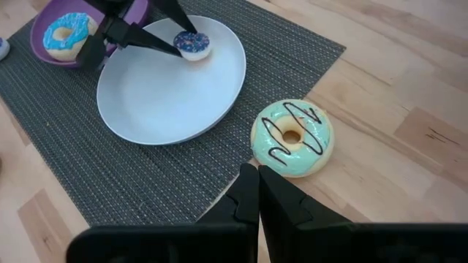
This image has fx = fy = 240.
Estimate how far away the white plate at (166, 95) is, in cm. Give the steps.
True size: about 19.0 cm
Opposite edges: (102, 118), (244, 51)
Size in the image = sqrt((244 - 102)^2 + (118 - 51)^2) = 157 px
Distance from the camera = focal length * true size / size in the image = 240 * 19.0 / 157 = 29.0 cm
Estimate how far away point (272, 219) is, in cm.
7.9
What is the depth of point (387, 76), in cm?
27.3
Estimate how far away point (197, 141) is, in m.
0.282
